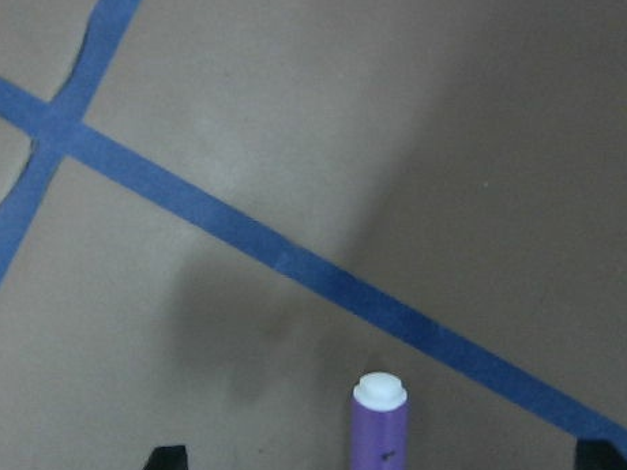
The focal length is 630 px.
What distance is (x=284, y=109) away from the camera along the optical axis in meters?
0.17

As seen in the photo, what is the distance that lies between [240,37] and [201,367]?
9.4cm

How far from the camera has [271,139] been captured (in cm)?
17.2

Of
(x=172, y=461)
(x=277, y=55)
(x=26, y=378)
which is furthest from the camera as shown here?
(x=26, y=378)

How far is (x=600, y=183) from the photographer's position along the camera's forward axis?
6.76 inches

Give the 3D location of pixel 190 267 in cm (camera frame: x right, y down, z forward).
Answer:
(-3.5, 0.9, 18.0)

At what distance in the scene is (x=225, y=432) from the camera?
19.0 centimetres

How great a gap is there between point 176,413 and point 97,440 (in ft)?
0.09

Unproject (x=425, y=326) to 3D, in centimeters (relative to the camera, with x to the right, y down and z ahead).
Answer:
(3.2, 2.6, 18.1)

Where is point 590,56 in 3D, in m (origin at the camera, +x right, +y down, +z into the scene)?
(0.073, -0.047, 0.165)

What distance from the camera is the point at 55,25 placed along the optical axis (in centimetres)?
16.8

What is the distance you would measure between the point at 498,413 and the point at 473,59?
0.335 feet

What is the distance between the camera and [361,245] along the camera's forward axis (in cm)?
17.7

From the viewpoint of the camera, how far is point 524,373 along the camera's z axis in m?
0.18

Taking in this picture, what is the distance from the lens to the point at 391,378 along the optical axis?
18.0 cm

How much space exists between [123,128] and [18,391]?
0.09 m

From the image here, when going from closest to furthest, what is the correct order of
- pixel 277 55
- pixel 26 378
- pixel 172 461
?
pixel 172 461 → pixel 277 55 → pixel 26 378

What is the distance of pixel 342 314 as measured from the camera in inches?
7.14

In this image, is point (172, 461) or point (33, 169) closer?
point (172, 461)

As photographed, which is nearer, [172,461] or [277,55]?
[172,461]

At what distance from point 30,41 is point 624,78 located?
15.8cm
